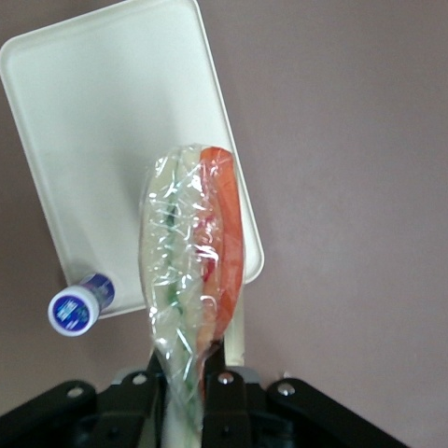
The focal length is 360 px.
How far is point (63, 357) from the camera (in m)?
0.512
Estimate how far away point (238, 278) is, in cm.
14.3
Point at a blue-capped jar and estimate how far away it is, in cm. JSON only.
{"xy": [78, 306], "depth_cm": 41.0}
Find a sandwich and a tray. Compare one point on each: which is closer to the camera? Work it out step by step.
Sandwich: at (192, 253), depth ≈ 13.4 cm
Tray: at (114, 141), depth ≈ 46.5 cm
Depths: 13.4 < 46.5
Answer: sandwich
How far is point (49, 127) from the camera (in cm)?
46.7
